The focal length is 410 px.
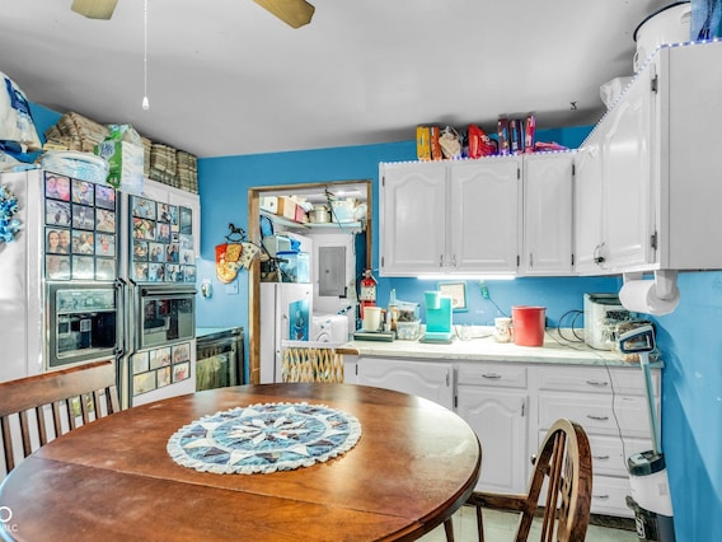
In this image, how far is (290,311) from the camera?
13.4 ft

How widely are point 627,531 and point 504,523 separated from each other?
0.65 meters

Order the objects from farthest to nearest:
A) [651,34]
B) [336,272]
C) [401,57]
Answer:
[336,272]
[401,57]
[651,34]

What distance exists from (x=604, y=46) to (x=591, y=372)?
1.69m

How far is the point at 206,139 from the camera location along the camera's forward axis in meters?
3.32

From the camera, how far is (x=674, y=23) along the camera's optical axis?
158 cm

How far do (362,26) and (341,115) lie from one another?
3.20ft

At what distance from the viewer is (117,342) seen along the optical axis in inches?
92.3

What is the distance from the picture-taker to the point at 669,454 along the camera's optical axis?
213 centimetres

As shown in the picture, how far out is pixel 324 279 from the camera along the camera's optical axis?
20.0ft

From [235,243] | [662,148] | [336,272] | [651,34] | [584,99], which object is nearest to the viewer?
[662,148]

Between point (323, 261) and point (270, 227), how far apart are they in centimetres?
191

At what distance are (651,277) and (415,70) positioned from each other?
68.1 inches

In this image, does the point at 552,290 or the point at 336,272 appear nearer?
the point at 552,290

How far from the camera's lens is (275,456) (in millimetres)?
1048

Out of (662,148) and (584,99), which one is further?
(584,99)

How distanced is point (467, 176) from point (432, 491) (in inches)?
90.4

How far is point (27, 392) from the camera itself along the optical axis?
129 centimetres

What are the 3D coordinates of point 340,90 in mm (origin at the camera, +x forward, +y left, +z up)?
(2480, 126, 1088)

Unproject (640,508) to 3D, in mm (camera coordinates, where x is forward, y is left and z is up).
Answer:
(1786, -1227, -1042)

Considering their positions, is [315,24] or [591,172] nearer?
[315,24]

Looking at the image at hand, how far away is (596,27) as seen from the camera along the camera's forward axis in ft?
6.05

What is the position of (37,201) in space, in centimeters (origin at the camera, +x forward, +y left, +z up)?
(198, 155, 33)
